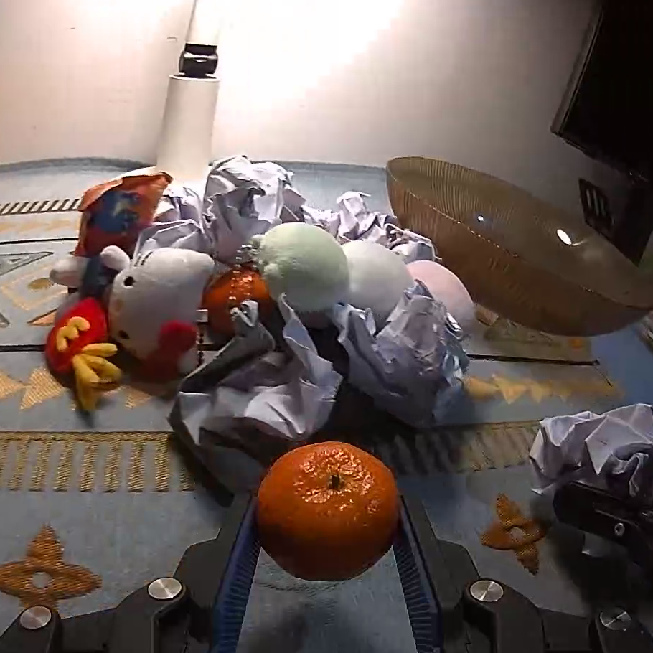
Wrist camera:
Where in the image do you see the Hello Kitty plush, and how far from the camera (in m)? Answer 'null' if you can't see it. (153, 305), 0.180 m
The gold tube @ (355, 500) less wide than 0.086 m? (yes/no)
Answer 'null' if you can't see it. null
